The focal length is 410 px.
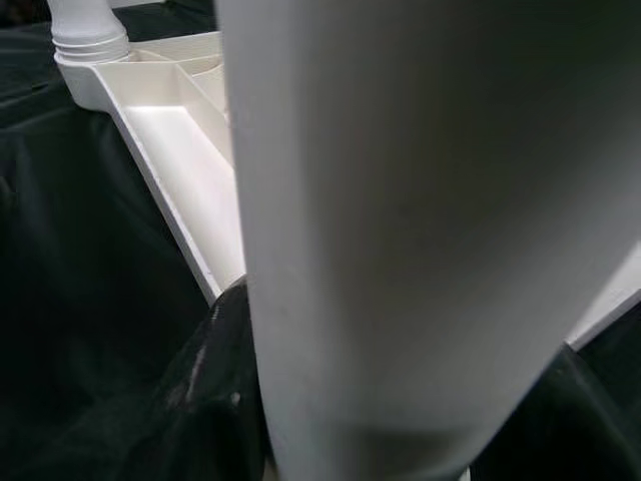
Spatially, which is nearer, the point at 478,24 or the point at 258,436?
the point at 478,24

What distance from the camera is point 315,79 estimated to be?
0.043 m

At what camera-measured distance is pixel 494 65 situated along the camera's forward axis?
40 millimetres

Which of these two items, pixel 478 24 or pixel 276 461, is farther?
pixel 276 461

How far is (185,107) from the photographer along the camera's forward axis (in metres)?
0.321

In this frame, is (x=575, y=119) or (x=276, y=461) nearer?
(x=575, y=119)

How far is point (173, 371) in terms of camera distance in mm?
61

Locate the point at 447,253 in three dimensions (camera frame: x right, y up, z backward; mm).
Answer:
(16, -2, -50)

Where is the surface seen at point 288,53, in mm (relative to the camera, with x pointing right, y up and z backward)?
(-3, 19, -43)

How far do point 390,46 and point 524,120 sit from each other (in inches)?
0.64

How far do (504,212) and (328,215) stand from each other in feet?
0.068

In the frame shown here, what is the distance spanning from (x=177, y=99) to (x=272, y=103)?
31.2 centimetres

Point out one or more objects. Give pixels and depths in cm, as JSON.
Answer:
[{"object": "leg", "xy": [422, 231], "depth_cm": 4.9}]

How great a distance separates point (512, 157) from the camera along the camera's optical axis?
45mm

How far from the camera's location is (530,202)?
0.156 ft

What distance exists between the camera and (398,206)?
0.157ft

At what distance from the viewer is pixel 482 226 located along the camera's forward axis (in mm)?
48

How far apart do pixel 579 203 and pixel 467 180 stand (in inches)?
0.59
